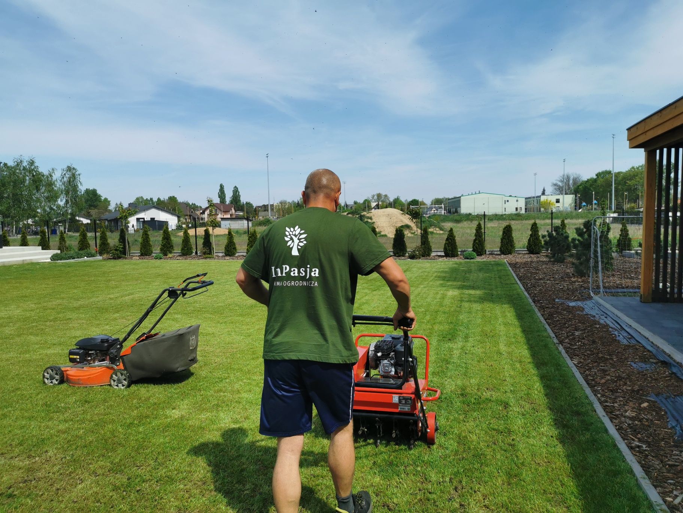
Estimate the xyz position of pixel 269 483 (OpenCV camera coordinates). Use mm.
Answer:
(-481, 1514, 3080)

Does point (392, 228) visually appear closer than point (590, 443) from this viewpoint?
No

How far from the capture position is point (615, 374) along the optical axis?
201 inches

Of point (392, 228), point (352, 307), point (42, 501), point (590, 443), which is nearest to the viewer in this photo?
point (352, 307)

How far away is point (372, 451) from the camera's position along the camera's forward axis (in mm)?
3463

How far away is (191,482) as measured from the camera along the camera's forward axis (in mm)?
3076

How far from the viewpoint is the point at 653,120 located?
24.6ft

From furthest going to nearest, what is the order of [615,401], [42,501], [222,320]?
[222,320], [615,401], [42,501]

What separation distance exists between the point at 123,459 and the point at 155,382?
1.70 metres

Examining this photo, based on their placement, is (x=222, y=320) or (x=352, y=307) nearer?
(x=352, y=307)

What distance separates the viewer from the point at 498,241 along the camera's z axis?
2730cm

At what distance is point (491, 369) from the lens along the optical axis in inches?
207

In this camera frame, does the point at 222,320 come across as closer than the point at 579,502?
No

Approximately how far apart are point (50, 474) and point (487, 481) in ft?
9.72

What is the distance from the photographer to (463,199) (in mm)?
75812

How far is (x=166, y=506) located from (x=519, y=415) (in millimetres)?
2885

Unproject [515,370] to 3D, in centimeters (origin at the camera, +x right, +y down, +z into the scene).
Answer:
(198, 129, 523)

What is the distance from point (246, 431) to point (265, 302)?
5.65 ft

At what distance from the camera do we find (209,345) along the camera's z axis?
648cm

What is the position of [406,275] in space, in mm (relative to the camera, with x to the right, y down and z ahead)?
(2160, 616, 15359)

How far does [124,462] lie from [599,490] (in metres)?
3.21

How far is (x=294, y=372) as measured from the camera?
229cm

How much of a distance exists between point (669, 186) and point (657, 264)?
1417 millimetres
